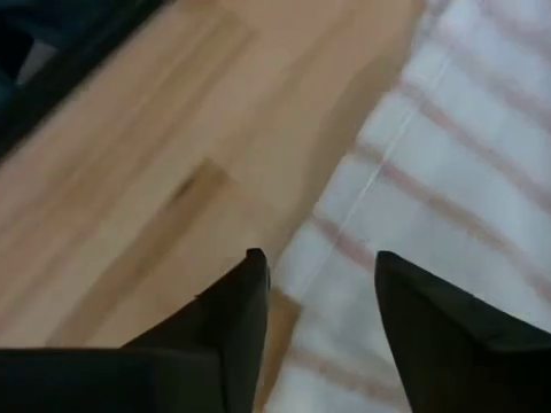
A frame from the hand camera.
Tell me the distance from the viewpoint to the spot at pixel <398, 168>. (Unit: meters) 0.154 meters
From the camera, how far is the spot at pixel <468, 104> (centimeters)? 16.1 centimeters
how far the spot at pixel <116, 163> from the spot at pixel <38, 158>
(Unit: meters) 0.031 meters
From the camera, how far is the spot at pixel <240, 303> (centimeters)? 7.3 centimeters
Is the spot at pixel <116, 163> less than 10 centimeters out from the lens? No
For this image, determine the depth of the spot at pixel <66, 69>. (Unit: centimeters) 16.6 centimeters
